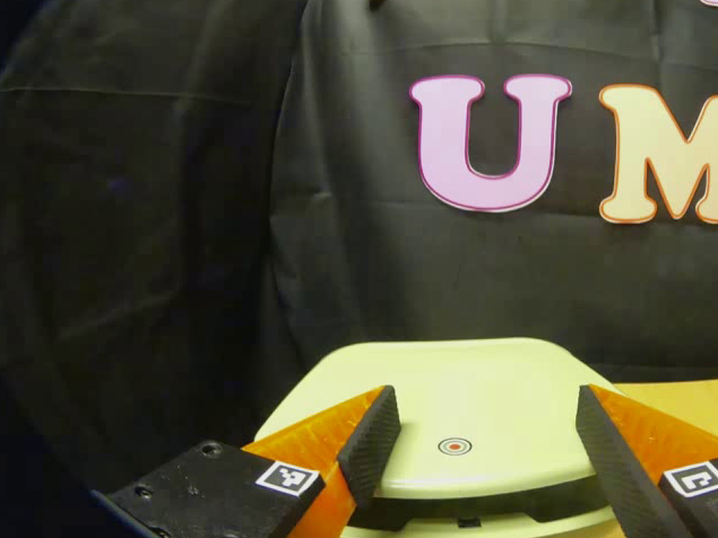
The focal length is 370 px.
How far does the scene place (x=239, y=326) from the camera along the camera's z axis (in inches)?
30.07

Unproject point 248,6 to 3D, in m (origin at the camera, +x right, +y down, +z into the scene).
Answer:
(-0.300, -0.557, 0.516)

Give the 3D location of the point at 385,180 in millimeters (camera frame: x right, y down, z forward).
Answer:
(46, -197, 689)

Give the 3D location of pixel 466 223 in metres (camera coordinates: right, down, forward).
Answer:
(0.197, -0.096, 0.633)

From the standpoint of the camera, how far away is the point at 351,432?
0.387 feet

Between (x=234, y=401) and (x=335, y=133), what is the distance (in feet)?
2.295

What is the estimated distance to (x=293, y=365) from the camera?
0.919 meters

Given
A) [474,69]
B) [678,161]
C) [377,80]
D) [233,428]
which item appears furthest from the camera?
[233,428]

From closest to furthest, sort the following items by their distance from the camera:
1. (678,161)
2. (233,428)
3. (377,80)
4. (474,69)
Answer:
(678,161) < (474,69) < (377,80) < (233,428)

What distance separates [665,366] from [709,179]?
453 millimetres

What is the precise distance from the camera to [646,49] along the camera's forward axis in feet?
1.199

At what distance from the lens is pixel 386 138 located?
661mm

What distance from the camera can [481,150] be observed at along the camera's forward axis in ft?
1.902

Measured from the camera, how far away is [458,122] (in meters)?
0.583

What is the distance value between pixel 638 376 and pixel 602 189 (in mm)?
462

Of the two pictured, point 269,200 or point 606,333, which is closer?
point 606,333

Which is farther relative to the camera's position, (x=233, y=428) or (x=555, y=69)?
(x=233, y=428)

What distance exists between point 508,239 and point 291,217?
481 mm

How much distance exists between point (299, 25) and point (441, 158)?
52.3cm

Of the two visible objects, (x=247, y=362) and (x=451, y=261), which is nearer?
(x=451, y=261)

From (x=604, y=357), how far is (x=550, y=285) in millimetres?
218

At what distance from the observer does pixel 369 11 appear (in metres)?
0.599

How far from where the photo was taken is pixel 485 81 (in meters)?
0.536
